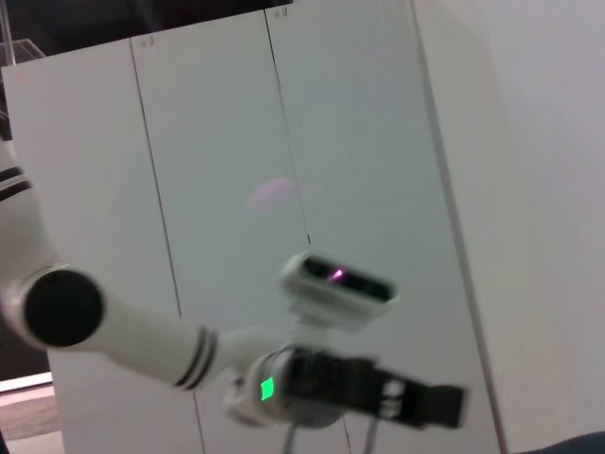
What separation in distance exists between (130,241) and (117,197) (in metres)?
0.120

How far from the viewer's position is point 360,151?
144.2cm

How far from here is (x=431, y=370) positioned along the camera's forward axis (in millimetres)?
1426

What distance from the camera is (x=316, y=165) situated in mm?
1449

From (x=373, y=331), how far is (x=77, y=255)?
0.777 m

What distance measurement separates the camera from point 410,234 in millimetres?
1433

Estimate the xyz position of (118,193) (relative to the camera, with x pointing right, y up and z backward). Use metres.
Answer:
(-0.489, 0.091, -1.478)

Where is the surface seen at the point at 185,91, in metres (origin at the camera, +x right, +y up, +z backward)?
(-0.315, 0.352, -1.470)

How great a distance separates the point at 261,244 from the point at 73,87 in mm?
635

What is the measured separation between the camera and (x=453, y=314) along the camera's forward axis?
142.3 centimetres

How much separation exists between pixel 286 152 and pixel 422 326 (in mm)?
553

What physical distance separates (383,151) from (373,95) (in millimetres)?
144

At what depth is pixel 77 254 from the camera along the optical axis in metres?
1.468

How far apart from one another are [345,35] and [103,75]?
0.628 metres

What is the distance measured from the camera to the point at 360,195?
144.1cm

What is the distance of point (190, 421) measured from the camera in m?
1.427

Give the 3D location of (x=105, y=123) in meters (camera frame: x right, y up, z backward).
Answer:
(-0.524, 0.272, -1.485)

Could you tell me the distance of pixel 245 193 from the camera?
4.785 ft
